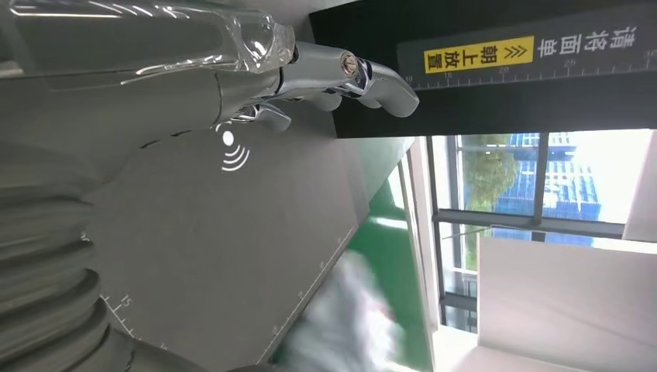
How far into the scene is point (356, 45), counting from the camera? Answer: ~30.7 cm
